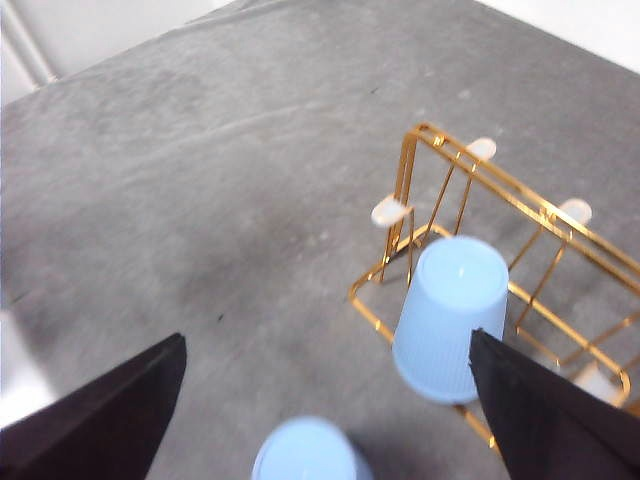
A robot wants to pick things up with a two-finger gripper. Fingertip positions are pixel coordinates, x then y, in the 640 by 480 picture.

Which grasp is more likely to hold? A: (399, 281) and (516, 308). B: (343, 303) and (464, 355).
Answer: A

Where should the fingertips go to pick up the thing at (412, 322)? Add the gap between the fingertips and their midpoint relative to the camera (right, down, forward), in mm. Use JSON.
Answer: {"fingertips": [[394, 284], [517, 335]], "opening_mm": 85, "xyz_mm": [85, 47, 305]}

